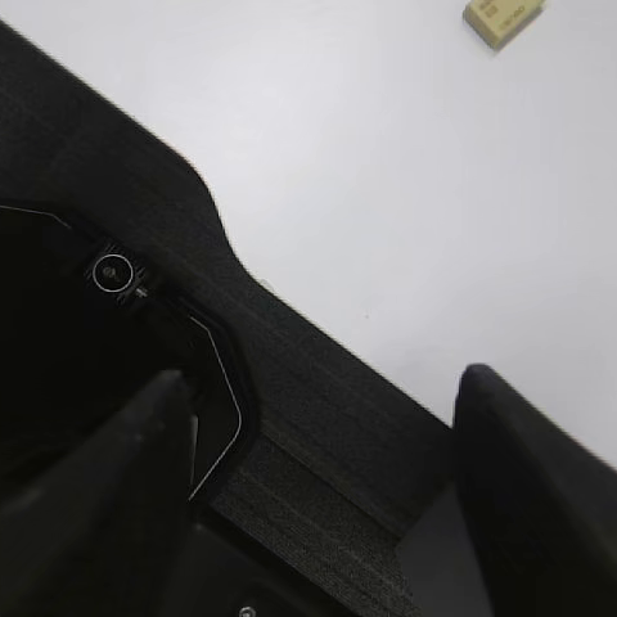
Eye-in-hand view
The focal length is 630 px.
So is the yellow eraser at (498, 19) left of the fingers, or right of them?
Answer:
right
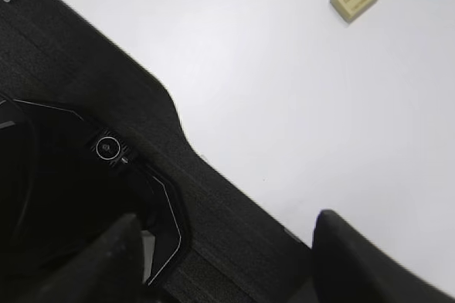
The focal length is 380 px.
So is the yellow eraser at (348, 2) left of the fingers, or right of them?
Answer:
right
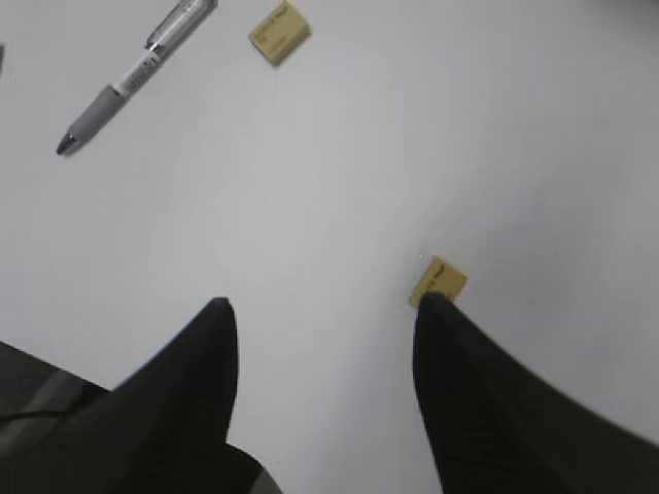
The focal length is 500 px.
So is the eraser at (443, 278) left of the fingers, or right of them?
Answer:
right
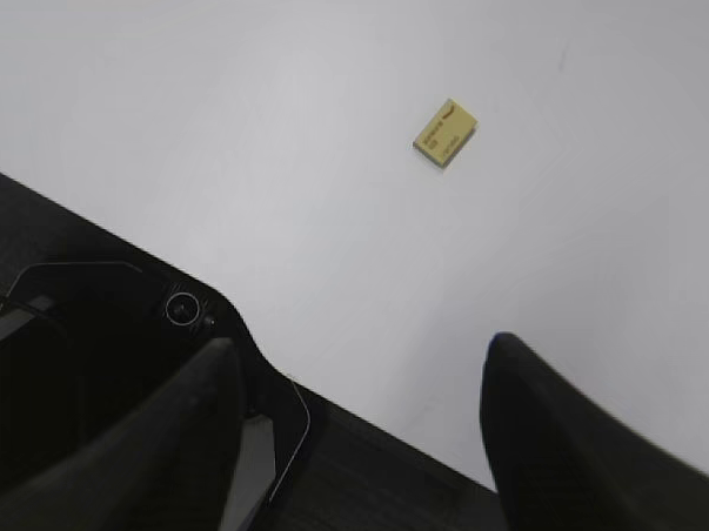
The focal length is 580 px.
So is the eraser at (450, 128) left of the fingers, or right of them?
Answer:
right
